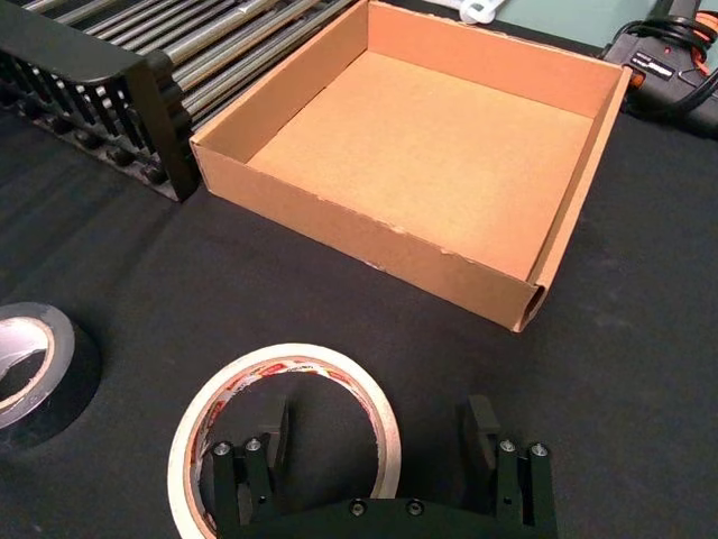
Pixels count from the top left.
The range from the camera to the silver tape at (x=21, y=338) is 19.8 centimeters.
The distance from the camera to the brown box at (x=359, y=230) is 21.9 centimeters.
For the point at (x=291, y=23) versus the white tape at (x=279, y=358), the deeper object is the point at (x=291, y=23).
In camera coordinates, the point at (x=43, y=359) has a depth of 20.5 centimeters.
In camera coordinates, the black box at (x=112, y=80) has a depth of 19.5 centimeters.
